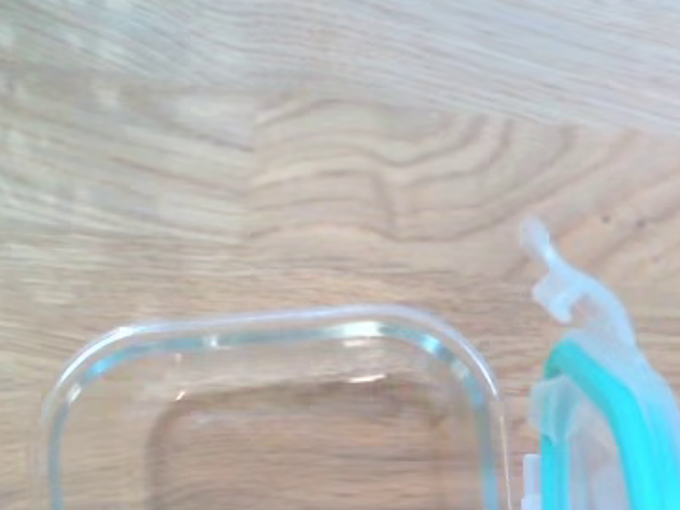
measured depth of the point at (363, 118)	37 centimeters
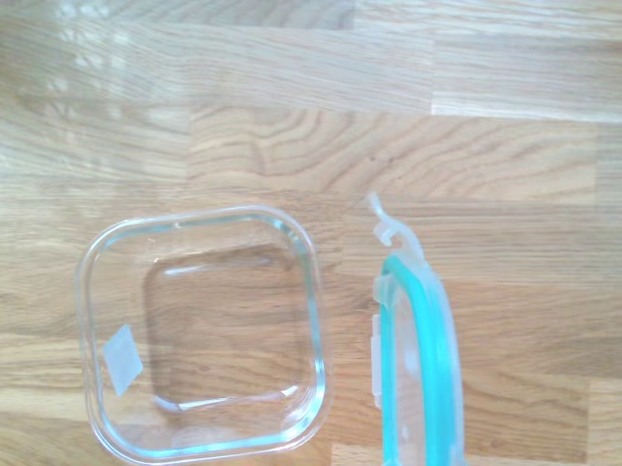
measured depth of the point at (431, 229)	36 centimeters
